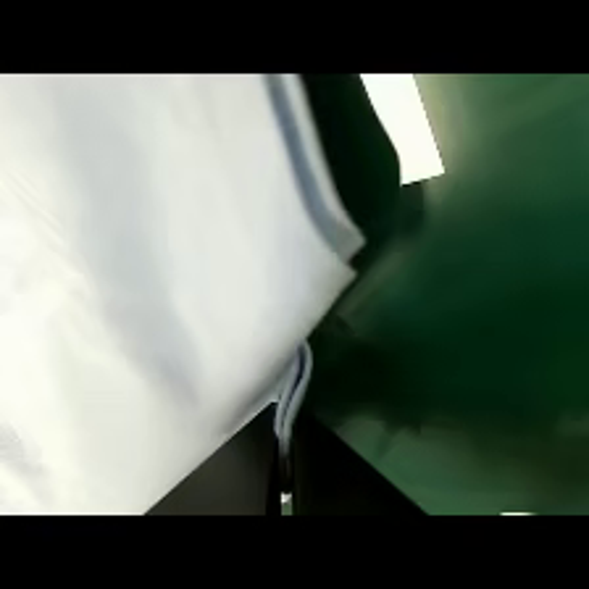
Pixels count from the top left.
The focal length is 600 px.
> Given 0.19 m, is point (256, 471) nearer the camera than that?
yes
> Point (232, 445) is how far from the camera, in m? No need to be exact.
0.14
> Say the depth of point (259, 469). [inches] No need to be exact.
5
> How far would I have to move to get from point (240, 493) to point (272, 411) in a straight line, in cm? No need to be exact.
5
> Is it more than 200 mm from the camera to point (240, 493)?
no
